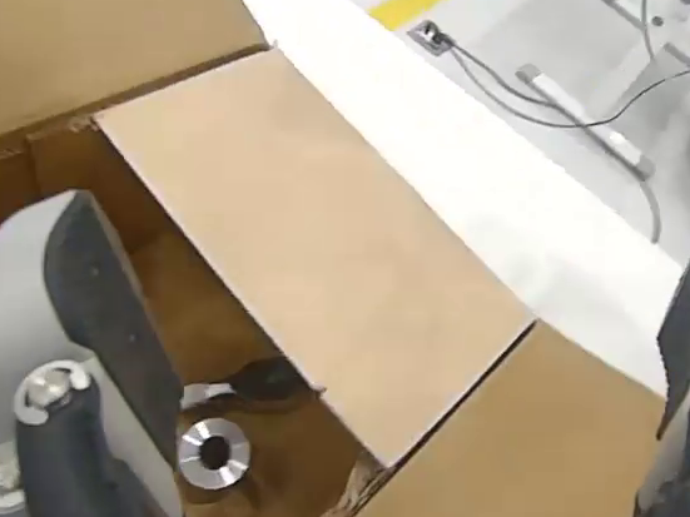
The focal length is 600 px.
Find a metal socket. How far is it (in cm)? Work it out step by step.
Location: (209, 450)
Endpoints: (216, 417), (216, 492)
Size in the image = 492 − 417 = 75 px
True size ≈ 4.0 cm
Distance from the camera = focal length × true size ÷ size in the image = 600 × 4.0 ÷ 75 = 32.0 cm
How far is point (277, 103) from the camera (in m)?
0.35
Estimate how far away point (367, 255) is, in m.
0.31
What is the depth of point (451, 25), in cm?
187.2
